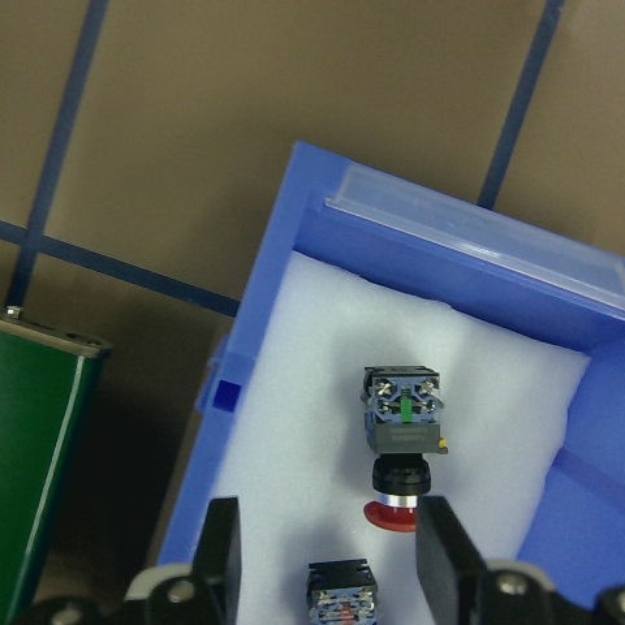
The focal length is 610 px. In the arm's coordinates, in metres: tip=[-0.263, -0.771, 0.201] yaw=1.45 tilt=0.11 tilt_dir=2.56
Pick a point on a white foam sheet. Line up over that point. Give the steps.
White foam sheet: pixel (298, 458)
Going straight down, the gripper lands at: (291, 414)
Error right in the image ≈ 0.004 m
Error up in the image ≈ -0.025 m
Image right, in the arm's axes = (cos(yaw), sin(yaw)) = (cos(1.45), sin(1.45)) = (0.121, 0.993)
Image up, in the arm's axes = (-sin(yaw), cos(yaw)) = (-0.993, 0.121)
Move = error right × image right + error up × image up = 0.004 × (0.121, 0.993) + (-0.025) × (-0.993, 0.121) = (0.025, 0.001) m
Target = tip + move = (-0.263, -0.771) + (0.025, 0.001) = (-0.238, -0.770) m
Distance to move = √(0.025² + 0.001²) = 0.025 m
Lined up before the move (within 0.02 m)? 0.025 ≥ 0.02, so no
